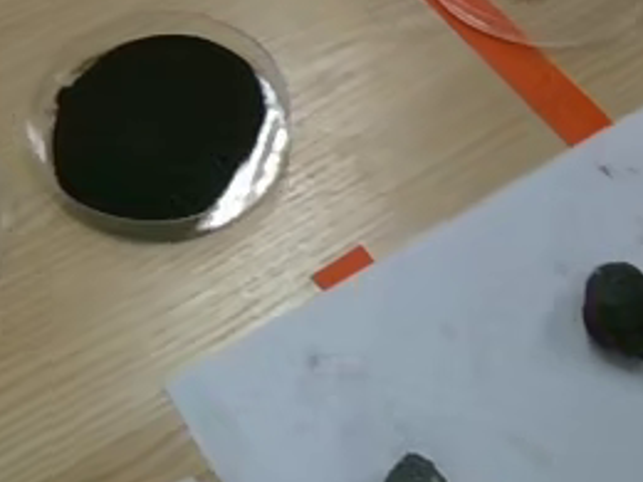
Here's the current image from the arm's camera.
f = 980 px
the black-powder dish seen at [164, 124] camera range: 12.9 inches
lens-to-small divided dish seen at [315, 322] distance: Not in view
